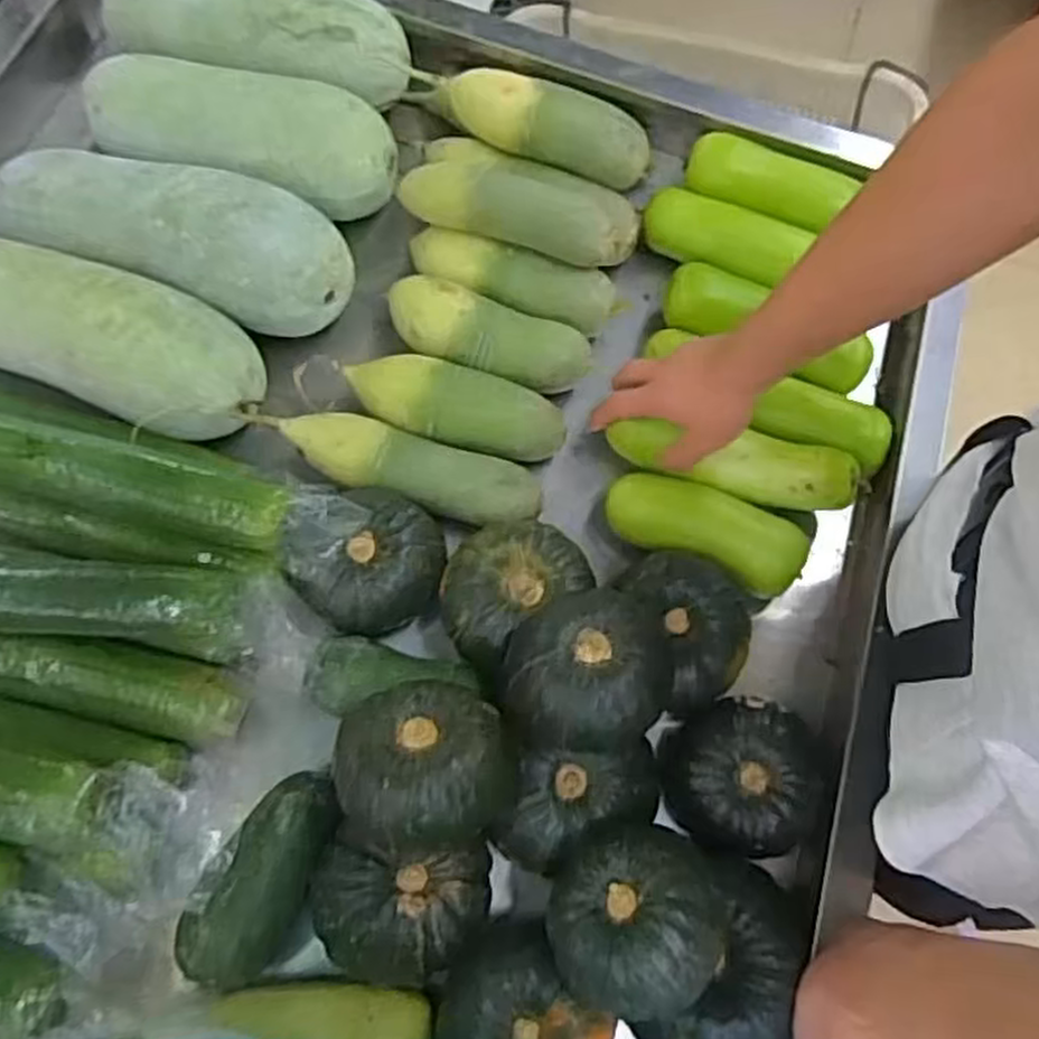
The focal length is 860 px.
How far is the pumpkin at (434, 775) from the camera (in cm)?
52.5
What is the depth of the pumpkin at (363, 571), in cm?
60.9
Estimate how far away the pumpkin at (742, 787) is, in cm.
61.7
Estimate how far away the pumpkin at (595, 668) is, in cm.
55.4
